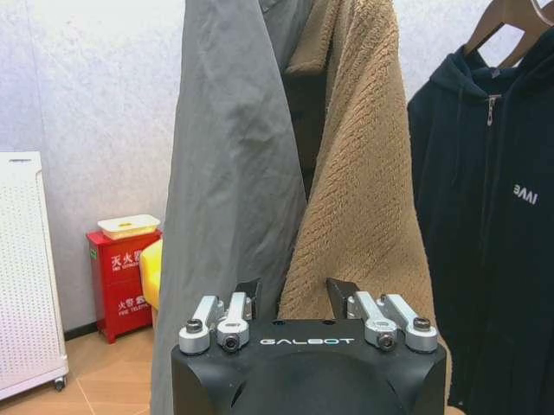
How far does the camera sit from the surface at (13, 331)? Measure in centimeters. Tell me briefly.
Around 140 cm.

Kindly provide the distance between the surface at (122, 25) and the surface at (366, 186). Measure in centimeters. Tell me briefly.
213 cm

Determine whether the surface at (16, 41) is located at a distance greater than 250 cm from the camera. True or false?
False.

